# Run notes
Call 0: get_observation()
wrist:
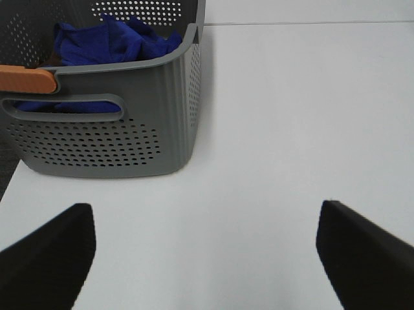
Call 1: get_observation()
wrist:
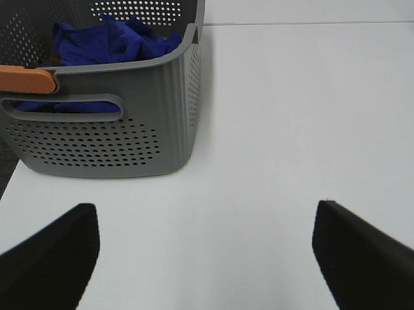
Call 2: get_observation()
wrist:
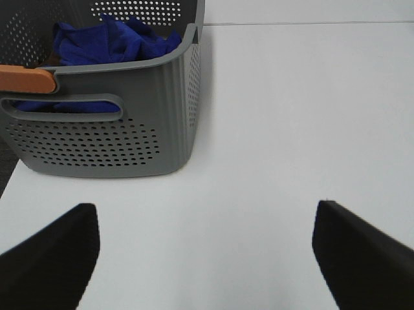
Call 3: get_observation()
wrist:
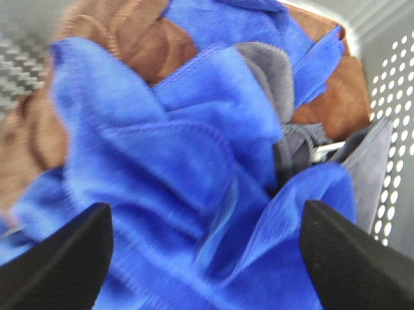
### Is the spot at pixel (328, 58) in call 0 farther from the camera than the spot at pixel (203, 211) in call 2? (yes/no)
yes

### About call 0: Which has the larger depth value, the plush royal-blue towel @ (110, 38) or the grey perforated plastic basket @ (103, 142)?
the plush royal-blue towel

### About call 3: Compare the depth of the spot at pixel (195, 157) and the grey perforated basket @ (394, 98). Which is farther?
the grey perforated basket @ (394, 98)

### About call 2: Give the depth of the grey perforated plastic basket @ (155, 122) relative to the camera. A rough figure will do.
approx. 34 cm

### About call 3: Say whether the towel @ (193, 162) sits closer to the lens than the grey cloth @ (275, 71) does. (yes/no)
yes

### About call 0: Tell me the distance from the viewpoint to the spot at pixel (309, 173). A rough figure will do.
approx. 43 cm

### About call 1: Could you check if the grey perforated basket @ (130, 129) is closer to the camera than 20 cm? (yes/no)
no

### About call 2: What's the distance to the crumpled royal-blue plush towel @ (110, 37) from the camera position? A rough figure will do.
approx. 44 cm

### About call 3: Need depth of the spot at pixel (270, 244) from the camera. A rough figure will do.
approx. 16 cm

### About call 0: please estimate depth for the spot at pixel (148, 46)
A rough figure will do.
approx. 45 cm

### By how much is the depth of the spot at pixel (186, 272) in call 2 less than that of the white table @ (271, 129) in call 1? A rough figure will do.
13 cm

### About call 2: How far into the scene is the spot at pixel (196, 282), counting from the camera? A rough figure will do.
approx. 34 cm

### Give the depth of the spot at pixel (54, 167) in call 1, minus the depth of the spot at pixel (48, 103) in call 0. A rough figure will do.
8 cm

